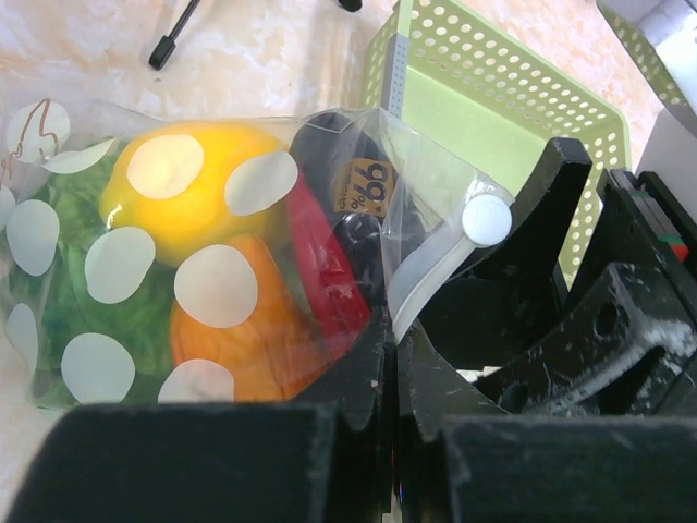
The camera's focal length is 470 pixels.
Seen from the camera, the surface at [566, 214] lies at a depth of 0.153 m.
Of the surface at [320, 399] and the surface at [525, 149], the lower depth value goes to the surface at [320, 399].
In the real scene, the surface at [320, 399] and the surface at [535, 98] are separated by 0.478 m, point to point.
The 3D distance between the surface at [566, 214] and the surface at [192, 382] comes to 0.138 m.
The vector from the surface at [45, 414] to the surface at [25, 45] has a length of 0.216 m.
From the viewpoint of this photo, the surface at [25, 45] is 0.299 m away.
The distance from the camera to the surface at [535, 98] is 0.470 m.
